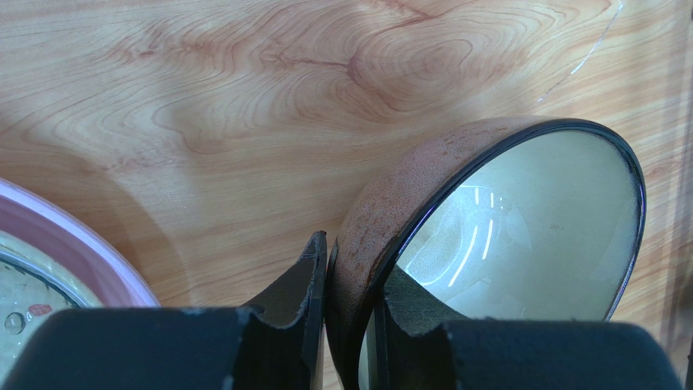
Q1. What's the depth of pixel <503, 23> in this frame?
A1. 16.9 centimetres

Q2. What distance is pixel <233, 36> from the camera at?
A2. 13.4 centimetres

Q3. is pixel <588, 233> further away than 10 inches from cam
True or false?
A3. false

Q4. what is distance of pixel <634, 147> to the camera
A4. 22.4 centimetres

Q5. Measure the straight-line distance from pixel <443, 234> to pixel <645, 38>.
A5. 16.8 centimetres

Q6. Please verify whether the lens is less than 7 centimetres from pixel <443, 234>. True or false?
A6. false

